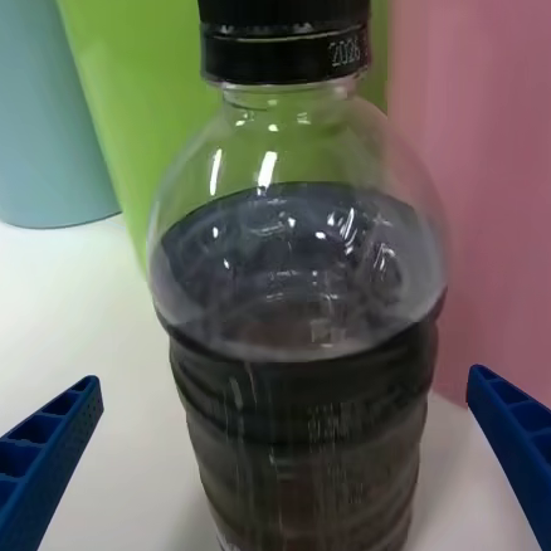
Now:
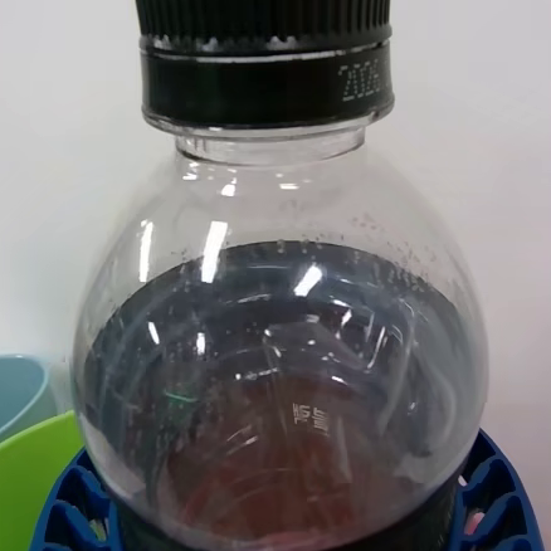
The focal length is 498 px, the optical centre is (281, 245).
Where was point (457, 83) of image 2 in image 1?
out of view
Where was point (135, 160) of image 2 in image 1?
out of view
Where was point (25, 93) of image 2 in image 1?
out of view
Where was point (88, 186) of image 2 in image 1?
out of view
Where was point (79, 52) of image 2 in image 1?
out of view
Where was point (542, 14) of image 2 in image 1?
out of view
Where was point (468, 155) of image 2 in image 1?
out of view
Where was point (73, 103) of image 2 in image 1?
out of view
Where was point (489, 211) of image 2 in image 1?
out of view
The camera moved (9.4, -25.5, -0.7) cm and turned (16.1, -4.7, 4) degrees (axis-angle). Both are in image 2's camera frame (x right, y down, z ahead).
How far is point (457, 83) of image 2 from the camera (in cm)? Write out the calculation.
In image 1: out of view, so can't triangulate
Depth by eye ≈ 26.6 cm
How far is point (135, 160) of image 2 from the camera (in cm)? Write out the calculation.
In image 1: out of view, so can't triangulate
Depth by eye ≈ 34.3 cm
